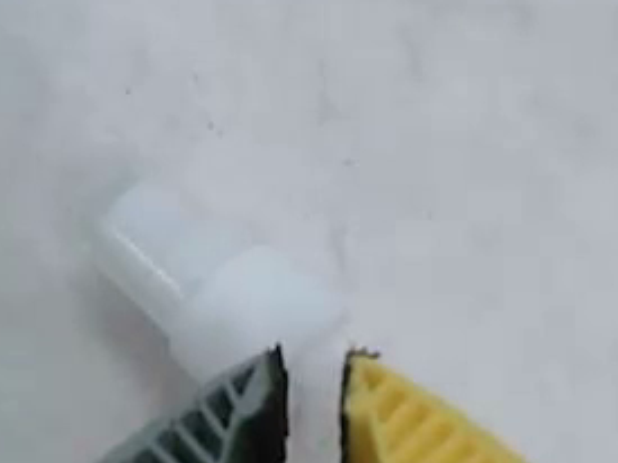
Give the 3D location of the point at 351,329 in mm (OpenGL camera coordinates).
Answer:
(7, -16, -163)

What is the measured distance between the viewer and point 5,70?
0.187 meters

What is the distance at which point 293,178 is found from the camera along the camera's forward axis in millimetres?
169

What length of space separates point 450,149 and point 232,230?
0.123ft

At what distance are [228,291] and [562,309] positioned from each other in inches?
2.04

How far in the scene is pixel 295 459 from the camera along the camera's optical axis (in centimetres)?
15.7

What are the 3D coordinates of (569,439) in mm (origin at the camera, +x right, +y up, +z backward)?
(39, -31, -151)

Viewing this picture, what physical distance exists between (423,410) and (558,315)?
42 millimetres

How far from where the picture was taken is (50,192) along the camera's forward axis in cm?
18.1

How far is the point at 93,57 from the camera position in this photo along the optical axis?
0.183 m

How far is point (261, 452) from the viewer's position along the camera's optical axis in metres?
0.120

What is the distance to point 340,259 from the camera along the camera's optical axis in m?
0.165

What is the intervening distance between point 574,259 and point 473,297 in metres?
0.017

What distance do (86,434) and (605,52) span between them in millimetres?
106

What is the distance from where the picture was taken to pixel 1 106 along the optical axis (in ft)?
0.611

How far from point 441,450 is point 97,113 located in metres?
0.096

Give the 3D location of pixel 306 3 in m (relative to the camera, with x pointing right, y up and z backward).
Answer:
(0.000, 0.039, -0.174)

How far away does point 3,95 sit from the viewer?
0.187 meters
